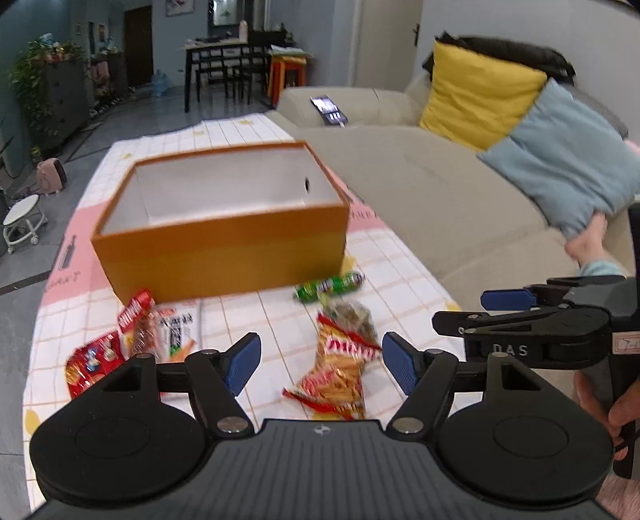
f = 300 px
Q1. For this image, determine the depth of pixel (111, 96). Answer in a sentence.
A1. From the viewpoint of this photo, pixel (111, 96) is 3.367 meters away.

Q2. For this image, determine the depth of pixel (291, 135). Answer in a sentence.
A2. From the viewpoint of this photo, pixel (291, 135) is 0.850 meters away.

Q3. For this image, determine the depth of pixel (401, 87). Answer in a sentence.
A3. From the viewpoint of this photo, pixel (401, 87) is 2.478 meters away.

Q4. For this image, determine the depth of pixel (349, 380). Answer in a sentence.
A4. From the viewpoint of this photo, pixel (349, 380) is 0.238 meters away.

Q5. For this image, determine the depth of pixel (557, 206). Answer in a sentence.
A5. From the viewpoint of this photo, pixel (557, 206) is 0.563 meters away.

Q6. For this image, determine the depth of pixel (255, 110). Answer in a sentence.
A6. From the viewpoint of this photo, pixel (255, 110) is 2.643 meters away.

